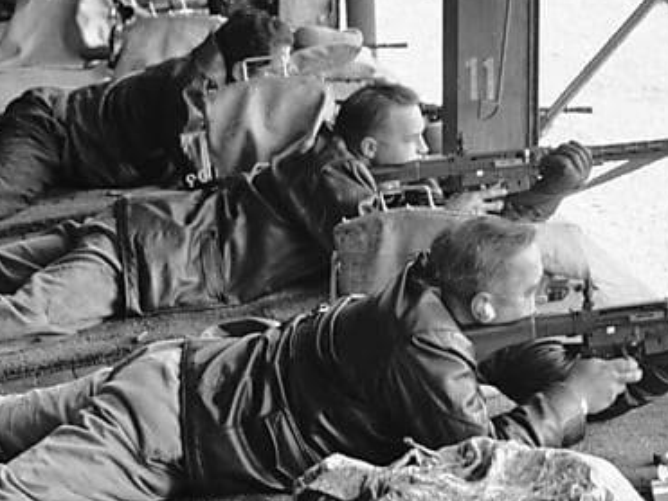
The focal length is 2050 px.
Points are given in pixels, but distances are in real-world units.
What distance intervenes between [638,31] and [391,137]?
533 cm

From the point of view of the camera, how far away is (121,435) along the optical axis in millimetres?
4443

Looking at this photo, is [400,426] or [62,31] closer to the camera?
[400,426]

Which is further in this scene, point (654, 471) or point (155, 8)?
point (155, 8)

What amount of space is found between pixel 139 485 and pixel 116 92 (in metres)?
2.27

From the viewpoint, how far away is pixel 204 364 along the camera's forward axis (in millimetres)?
4517

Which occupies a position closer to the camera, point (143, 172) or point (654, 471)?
point (654, 471)

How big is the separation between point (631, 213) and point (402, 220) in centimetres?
382

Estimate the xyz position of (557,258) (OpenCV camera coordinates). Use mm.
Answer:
(574, 20, 5259)

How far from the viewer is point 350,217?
5396mm

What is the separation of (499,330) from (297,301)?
5.00 ft

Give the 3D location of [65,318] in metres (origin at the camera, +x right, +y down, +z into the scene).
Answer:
(-0.70, 0.18, 5.42)

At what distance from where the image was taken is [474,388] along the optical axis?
4.16 m

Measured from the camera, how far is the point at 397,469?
3898mm

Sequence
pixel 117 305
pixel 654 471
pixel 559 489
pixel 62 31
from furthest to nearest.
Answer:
1. pixel 62 31
2. pixel 117 305
3. pixel 654 471
4. pixel 559 489

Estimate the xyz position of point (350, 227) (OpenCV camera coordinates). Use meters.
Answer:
(0.04, -0.06, 5.31)

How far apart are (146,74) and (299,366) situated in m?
2.24

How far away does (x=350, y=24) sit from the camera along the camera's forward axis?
8.22 meters

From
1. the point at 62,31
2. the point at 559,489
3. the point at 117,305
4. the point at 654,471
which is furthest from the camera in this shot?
the point at 62,31

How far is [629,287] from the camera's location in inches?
220

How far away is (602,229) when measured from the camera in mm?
8794

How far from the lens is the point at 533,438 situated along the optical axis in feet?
13.9

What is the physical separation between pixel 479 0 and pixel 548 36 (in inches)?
190
